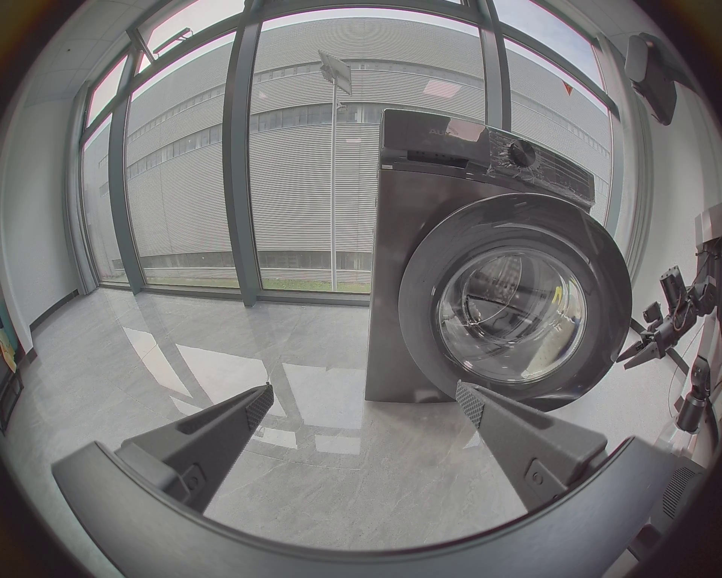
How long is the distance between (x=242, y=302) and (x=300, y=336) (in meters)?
0.604

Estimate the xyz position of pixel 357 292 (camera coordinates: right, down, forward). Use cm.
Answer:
(-1.9, 2.6, 129.7)

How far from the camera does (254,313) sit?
3.738ft

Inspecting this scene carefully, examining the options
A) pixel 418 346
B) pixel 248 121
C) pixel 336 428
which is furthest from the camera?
pixel 248 121

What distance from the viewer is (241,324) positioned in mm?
1030

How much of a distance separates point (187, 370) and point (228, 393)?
0.281 m

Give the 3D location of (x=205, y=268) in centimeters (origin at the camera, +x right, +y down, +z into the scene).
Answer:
(-117.3, -15.2, 123.9)

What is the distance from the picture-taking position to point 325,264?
1226 mm

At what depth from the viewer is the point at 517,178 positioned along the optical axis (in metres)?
0.302

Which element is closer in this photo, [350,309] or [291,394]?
[291,394]

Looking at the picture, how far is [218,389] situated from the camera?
62.6 cm

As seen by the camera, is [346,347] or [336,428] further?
[346,347]

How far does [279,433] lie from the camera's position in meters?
0.518

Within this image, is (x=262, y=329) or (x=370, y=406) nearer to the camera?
(x=370, y=406)

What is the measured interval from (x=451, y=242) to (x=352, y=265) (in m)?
0.890

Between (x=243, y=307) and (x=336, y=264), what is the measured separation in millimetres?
697

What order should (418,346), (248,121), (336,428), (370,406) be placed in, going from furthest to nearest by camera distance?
(248,121) > (370,406) > (336,428) > (418,346)

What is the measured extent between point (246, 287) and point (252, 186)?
2.069 feet

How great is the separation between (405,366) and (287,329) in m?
0.713

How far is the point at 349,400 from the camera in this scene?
2.153ft

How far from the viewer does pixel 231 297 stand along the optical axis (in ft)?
4.183

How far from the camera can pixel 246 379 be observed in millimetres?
697

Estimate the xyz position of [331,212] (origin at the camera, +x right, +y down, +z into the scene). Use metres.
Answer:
(-0.168, -0.439, 1.080)
